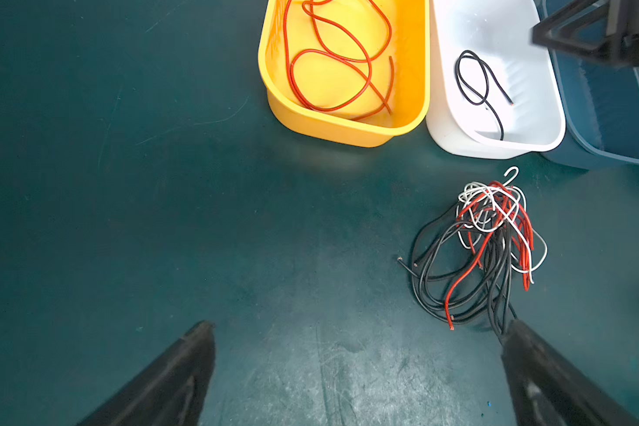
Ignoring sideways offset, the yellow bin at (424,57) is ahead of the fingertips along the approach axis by 26.5 cm.
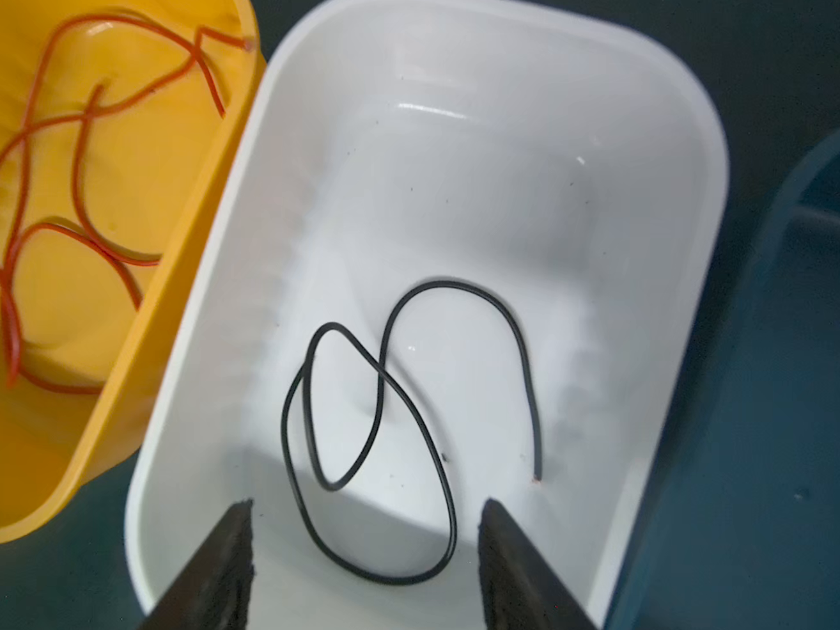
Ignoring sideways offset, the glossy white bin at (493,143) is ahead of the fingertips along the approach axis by 14.9 cm.
